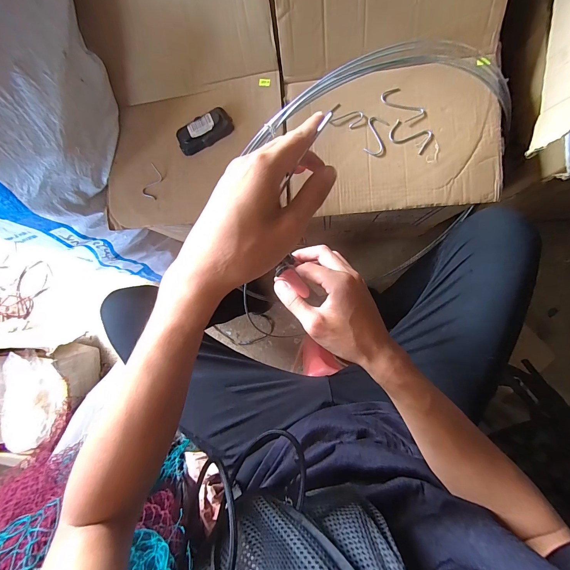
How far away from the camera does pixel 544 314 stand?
94.0 centimetres

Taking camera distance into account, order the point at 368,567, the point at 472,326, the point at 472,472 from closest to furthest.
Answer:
the point at 368,567 → the point at 472,472 → the point at 472,326

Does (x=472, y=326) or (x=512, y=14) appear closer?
(x=472, y=326)

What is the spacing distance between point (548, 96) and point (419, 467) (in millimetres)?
559

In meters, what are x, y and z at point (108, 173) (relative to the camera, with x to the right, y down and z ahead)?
(-0.362, -0.228, 0.601)

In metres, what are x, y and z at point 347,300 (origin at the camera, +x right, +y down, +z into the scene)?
(0.061, 0.016, 0.288)

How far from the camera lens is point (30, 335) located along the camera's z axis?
3.522 ft

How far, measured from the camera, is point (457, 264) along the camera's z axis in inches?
18.11

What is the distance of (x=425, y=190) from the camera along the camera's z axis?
50.8 centimetres

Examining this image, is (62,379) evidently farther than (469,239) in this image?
Yes

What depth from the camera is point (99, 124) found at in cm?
55.1

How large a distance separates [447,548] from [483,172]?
0.527 metres

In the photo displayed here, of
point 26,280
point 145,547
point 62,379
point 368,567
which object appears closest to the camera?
point 368,567

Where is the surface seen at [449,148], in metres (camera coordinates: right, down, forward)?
(0.283, -0.235, 0.503)

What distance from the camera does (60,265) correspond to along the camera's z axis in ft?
3.651

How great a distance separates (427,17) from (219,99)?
38.1cm

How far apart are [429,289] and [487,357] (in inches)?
4.98

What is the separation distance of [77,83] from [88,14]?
0.447ft

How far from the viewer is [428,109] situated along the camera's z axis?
515 mm

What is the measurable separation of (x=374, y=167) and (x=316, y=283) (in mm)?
324

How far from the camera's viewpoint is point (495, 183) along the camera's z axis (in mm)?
499

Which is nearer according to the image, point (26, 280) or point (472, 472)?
point (472, 472)

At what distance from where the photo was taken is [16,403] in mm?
997
